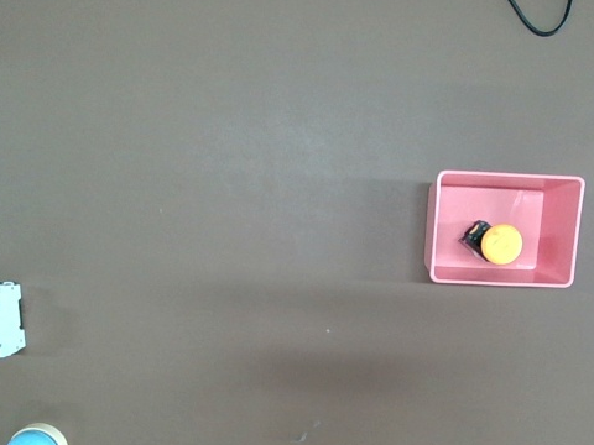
Tell me if the yellow button near (x=503, y=242) is wider than 2.1 inches. Return a boolean. -> false
